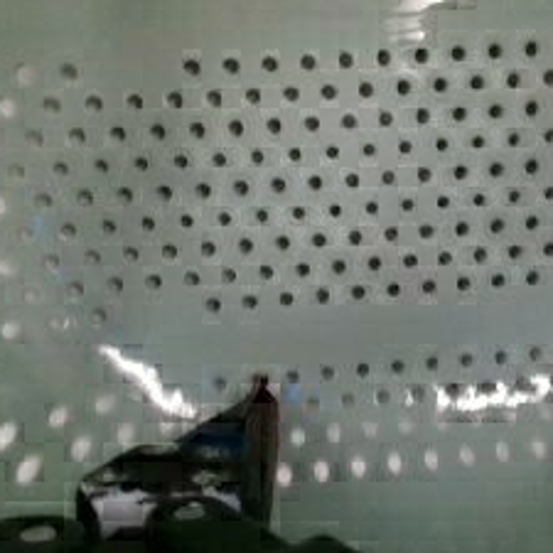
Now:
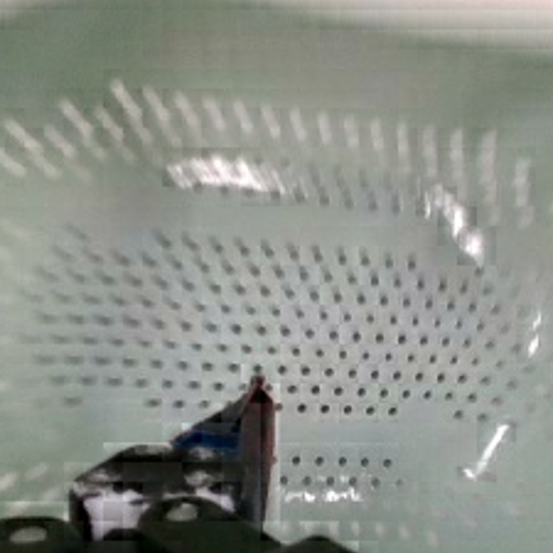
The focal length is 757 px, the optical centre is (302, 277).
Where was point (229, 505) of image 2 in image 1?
on the gripper
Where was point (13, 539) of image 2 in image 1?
on the gripper
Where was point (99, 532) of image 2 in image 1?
on the gripper
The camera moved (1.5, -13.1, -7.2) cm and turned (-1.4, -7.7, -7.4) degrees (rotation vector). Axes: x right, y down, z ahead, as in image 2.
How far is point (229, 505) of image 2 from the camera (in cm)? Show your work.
In image 1: it moves with the camera, so can't triangulate
Depth ≈ 11.0 cm
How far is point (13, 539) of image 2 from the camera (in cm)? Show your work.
In image 1: it moves with the camera, so can't triangulate
Depth ≈ 9.7 cm
